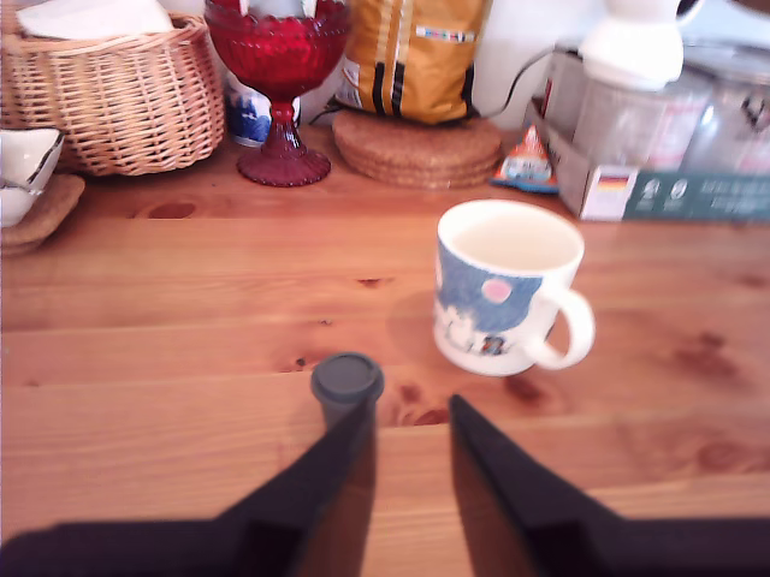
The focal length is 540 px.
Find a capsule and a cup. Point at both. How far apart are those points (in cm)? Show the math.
Capsule: at (345, 380), depth ~ 26.4 cm
Cup: at (505, 290), depth ~ 28.9 cm
Difference across the image ~ 9.4 cm
Depth difference = 28.9 - 26.4 = 2.5 cm
Distance = sqrt(difference across the image**2 + depth difference**2) = sqrt(9.4**2 + 2.5**2) = 9.7 cm
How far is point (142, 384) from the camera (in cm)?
30.8
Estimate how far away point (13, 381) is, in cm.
30.4
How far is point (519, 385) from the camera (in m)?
0.326
